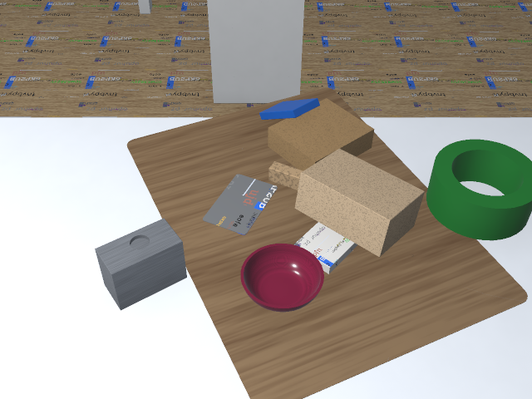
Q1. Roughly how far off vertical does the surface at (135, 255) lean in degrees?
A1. 90 degrees

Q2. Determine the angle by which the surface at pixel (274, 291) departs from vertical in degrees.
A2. 90 degrees

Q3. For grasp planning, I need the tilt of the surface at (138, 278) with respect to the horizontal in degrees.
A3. 90 degrees

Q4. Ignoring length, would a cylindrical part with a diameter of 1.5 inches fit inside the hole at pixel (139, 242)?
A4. nope

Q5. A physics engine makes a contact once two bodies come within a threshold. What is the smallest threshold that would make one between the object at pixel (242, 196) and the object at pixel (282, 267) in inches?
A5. 2.0 inches

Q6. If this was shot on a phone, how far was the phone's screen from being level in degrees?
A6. 46 degrees

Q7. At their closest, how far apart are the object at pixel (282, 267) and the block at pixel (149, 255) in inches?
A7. 2.2 inches

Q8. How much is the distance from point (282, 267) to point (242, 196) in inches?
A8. 4.7 inches

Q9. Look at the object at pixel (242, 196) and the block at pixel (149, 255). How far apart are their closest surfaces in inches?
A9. 2.3 inches

